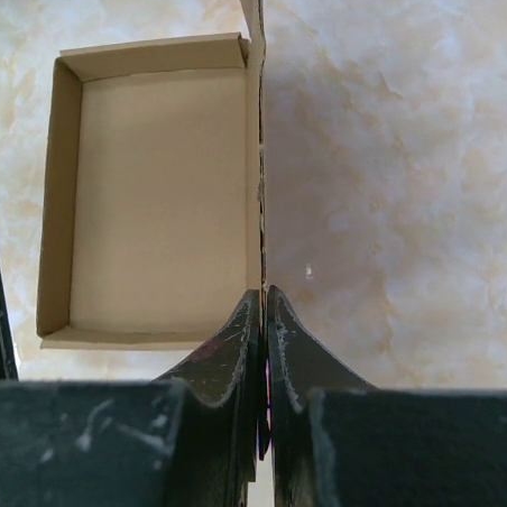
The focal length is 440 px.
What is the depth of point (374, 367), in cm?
28.4
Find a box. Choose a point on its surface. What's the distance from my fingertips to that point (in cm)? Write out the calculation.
Where the fingertips would meet: at (265, 301), depth ≈ 14.9 cm
Box: at (150, 246), depth ≈ 30.6 cm
Forward = object depth - fingertip depth = 30.6 - 14.9 = 15.7 cm
Right of the fingertips ≈ -8.4 cm
Down from the fingertips ≈ -1.7 cm
Straight-line distance = sqrt(forward^2 + right^2 + down^2) = sqrt(15.7^2 + (-8.4)^2 + (-1.7)^2) = 17.9 cm
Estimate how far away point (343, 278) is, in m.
0.294
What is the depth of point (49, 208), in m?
0.294
